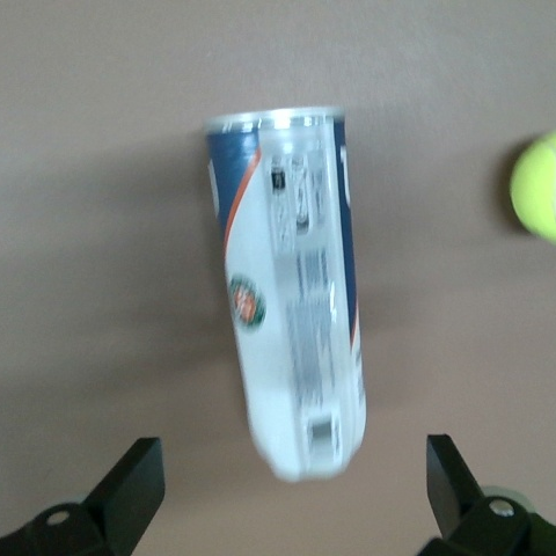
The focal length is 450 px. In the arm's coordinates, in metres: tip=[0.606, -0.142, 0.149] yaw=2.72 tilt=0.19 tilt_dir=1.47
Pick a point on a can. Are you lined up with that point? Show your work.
Can: pixel (279, 161)
Where the gripper would land: (293, 347)
Offset right in the picture ~ -0.004 m
Offset up in the picture ~ 0.097 m
Picture right, in the arm's axes = (cos(yaw), sin(yaw)) = (cos(2.72), sin(2.72)) = (-0.912, 0.409)
Picture up, in the arm's axes = (-sin(yaw), cos(yaw)) = (-0.409, -0.912)
Move = offset right * picture right + offset up * picture up = -0.004 * (-0.912, 0.409) + 0.097 * (-0.409, -0.912) = (-0.036, -0.090) m
Goal = tip + move = (0.606, -0.142) + (-0.036, -0.090) = (0.570, -0.232) m
Distance to move = sqrt((-0.036)**2 + (-0.090)**2) = 0.097 m
Lined up (within 0.02 m)? 0.097 >= 0.02, so no
